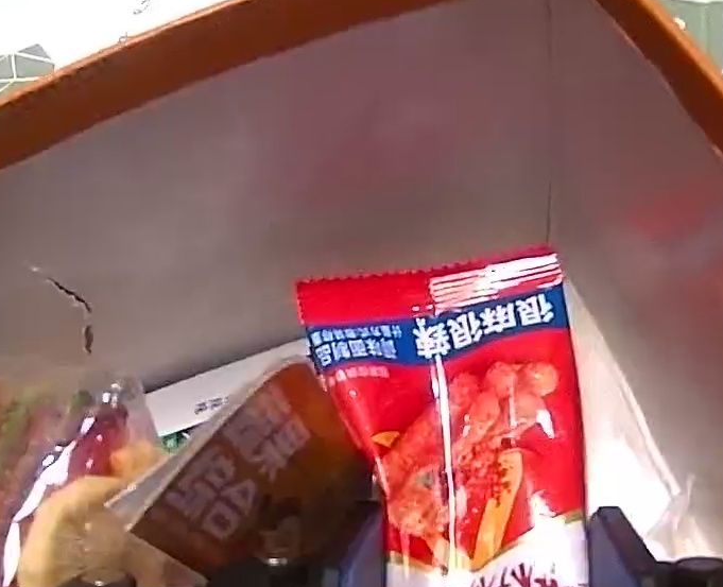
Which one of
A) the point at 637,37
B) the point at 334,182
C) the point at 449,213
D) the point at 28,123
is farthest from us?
the point at 449,213

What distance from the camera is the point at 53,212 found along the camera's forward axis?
161mm

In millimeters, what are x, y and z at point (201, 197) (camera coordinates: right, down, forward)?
(-35, -21, 172)

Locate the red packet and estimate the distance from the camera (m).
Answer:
[481,461], 0.145 m

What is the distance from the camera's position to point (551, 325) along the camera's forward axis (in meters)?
0.15

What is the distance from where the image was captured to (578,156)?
0.17 metres

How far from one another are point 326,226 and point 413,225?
0.91 inches

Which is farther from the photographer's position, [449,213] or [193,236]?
[449,213]

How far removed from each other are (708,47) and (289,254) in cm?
18.4

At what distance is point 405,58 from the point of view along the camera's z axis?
0.16 meters

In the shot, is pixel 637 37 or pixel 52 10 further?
pixel 52 10

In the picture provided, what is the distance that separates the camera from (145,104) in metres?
0.15

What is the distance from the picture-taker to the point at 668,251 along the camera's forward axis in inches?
5.47

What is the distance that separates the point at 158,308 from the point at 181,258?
0.059 ft

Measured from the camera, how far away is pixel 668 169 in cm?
12.8

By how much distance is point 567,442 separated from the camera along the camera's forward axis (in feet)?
0.47

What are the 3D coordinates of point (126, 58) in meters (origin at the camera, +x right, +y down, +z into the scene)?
(-0.044, -0.043, 0.139)
